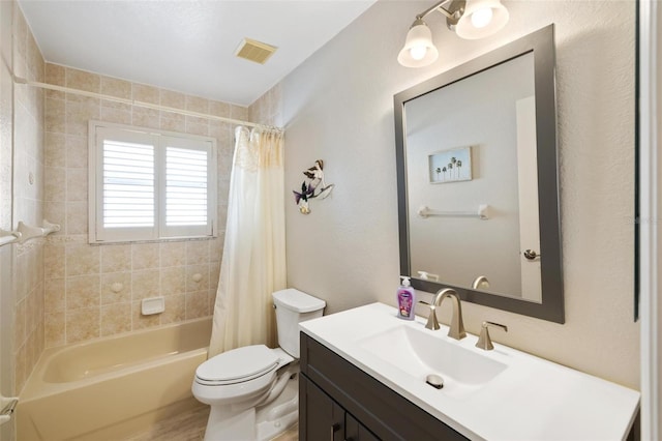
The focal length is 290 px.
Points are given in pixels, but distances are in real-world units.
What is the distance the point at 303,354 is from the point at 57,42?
2.51m

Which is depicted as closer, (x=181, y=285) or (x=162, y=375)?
(x=162, y=375)

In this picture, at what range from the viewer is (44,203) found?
208cm

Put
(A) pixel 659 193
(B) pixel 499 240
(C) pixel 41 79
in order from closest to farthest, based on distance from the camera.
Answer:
(A) pixel 659 193 → (B) pixel 499 240 → (C) pixel 41 79

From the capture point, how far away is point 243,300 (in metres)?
2.11

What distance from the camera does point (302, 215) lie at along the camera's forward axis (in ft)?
7.02

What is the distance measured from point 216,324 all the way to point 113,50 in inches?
80.1

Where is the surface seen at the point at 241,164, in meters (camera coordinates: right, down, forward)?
(-0.68, -0.43, 2.17)

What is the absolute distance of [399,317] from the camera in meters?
1.28

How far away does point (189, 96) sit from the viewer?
2703 millimetres

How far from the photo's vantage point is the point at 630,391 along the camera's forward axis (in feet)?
2.51

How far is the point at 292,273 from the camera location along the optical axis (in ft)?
7.40

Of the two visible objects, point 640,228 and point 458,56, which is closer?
point 640,228

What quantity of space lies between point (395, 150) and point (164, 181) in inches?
82.7

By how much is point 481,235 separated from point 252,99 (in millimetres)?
2511

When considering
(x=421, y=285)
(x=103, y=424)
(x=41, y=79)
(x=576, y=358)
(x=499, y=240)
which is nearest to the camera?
(x=576, y=358)

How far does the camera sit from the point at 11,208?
1.35m

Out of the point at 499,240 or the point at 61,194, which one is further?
the point at 61,194

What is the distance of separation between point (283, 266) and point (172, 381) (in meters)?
1.06

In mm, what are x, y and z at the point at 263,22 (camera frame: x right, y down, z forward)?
(-396, -1158, 1678)

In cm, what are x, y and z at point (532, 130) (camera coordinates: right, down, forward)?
(67, -30, 96)

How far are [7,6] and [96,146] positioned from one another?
108 cm

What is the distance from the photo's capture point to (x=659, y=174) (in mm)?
368
